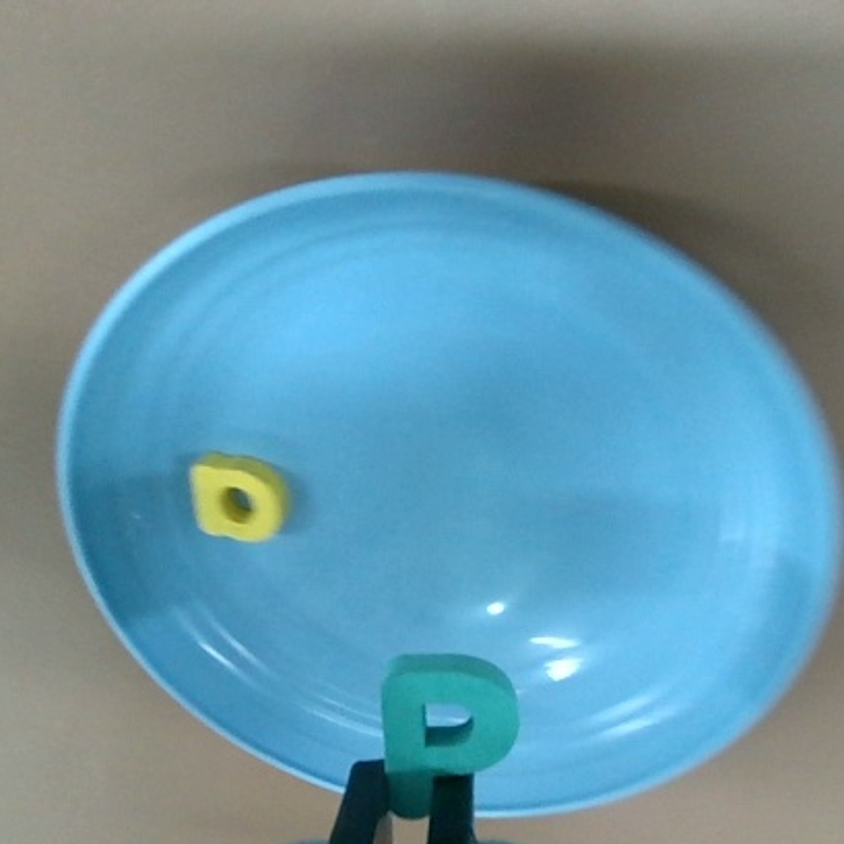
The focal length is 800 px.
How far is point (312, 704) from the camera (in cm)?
25.7
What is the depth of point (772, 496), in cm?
19.5
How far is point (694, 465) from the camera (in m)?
0.200
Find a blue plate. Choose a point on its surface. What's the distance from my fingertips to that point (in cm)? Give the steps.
Where the fingertips would meet: pixel (410, 806), depth ~ 16.4 cm
Blue plate: pixel (552, 455), depth ~ 20.5 cm
Ahead = object depth - fingertip depth = 20.5 - 16.4 = 4.1 cm
Right of the fingertips ~ 3.4 cm
Down from the fingertips ~ -7.5 cm
Distance = sqrt(ahead**2 + right**2 + down**2) = sqrt(4.1**2 + 3.4**2 + (-7.5)**2) = 9.2 cm
